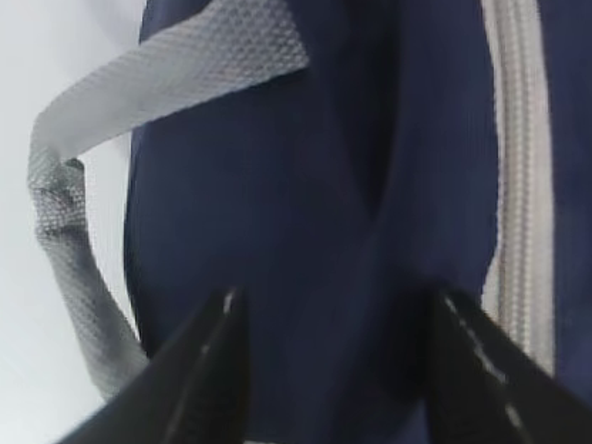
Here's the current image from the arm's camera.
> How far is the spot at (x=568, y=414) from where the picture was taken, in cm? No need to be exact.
8 cm
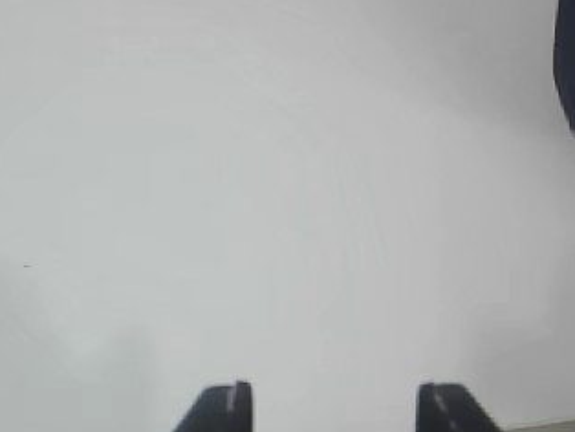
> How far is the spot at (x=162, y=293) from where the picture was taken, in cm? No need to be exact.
39 cm
